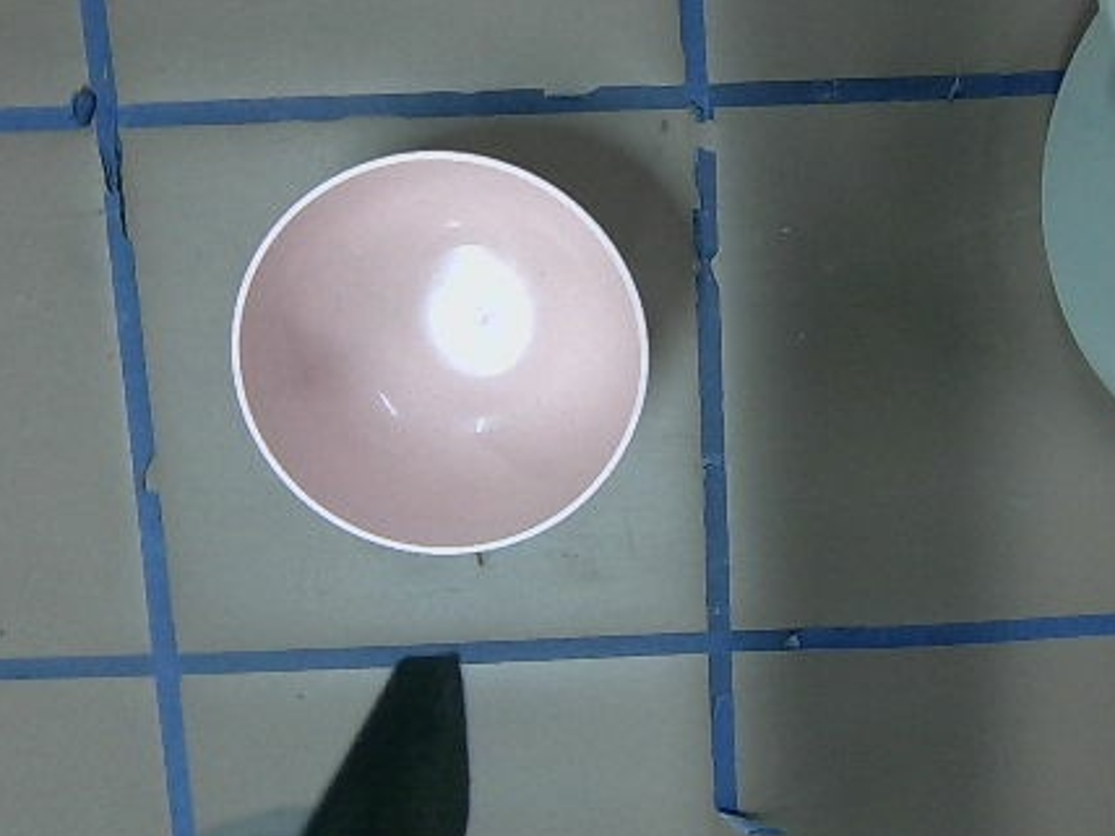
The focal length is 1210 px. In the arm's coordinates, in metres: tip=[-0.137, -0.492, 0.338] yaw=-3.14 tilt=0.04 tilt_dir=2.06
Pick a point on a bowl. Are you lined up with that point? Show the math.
Bowl: pixel (444, 334)
Going straight down, the gripper lands at: (745, 269)
Offset right in the image ≈ -0.122 m
Offset up in the image ≈ -0.024 m
Image right, in the arm's axes = (cos(yaw), sin(yaw)) = (cos(-3.14), sin(-3.14)) = (-1.000, -0.002)
Image up, in the arm's axes = (-sin(yaw), cos(yaw)) = (0.002, -1.000)
Move = offset right × image right + offset up × image up = -0.122 × (-1.000, -0.002) + (-0.024) × (0.002, -1.000) = (0.122, 0.024) m
Goal = tip + move = (-0.137, -0.492) + (0.122, 0.024) = (-0.015, -0.468) m
Length of the move = √(0.122² + 0.024²) = 0.124 m
Lined up (within 0.02 m)? 0.124 ≥ 0.02, so no
